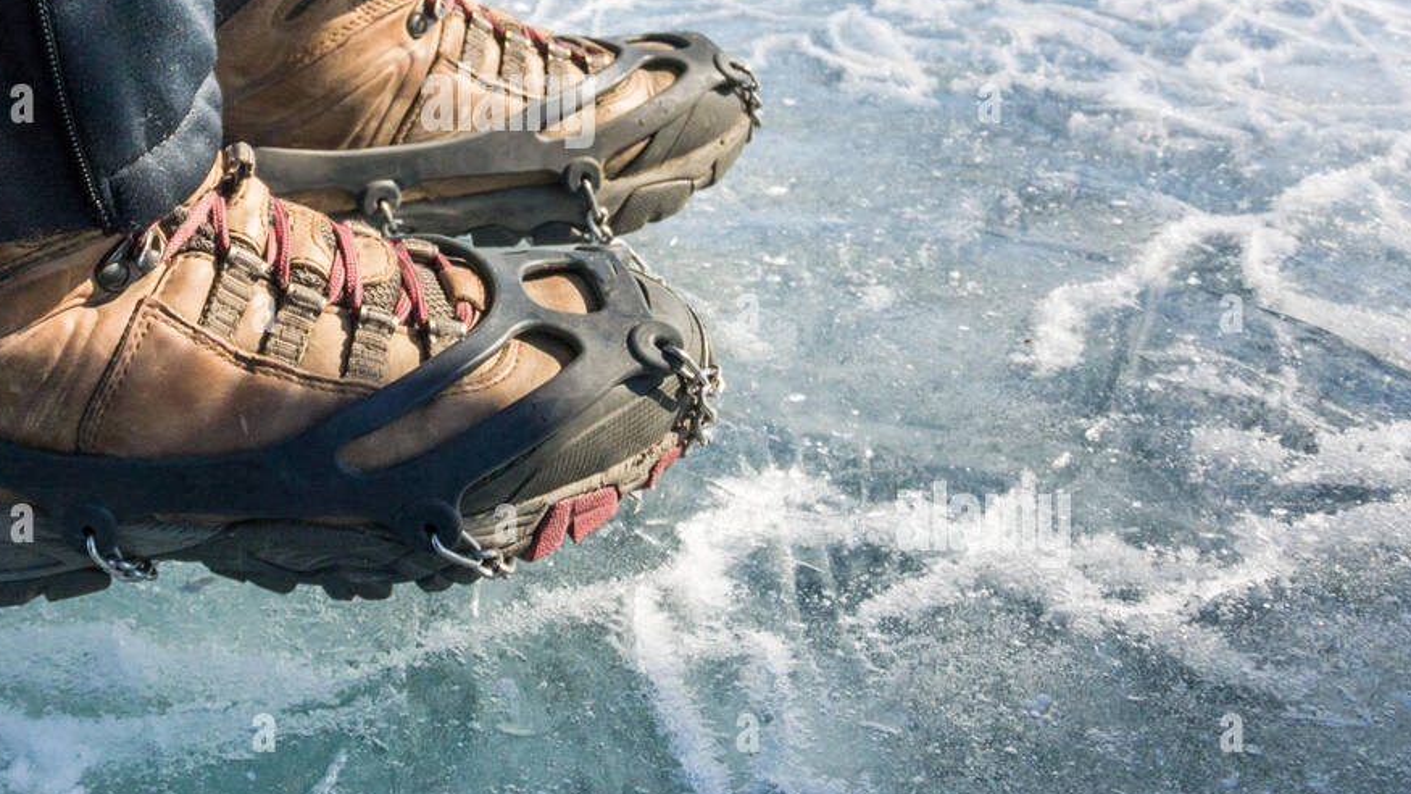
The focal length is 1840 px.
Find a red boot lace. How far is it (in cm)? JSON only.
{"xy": [342, 260], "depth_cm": 63.7}
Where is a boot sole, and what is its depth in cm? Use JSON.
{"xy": [244, 552], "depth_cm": 59.9}
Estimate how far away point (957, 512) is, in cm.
66.5
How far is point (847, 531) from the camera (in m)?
0.655
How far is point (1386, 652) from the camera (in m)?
0.597
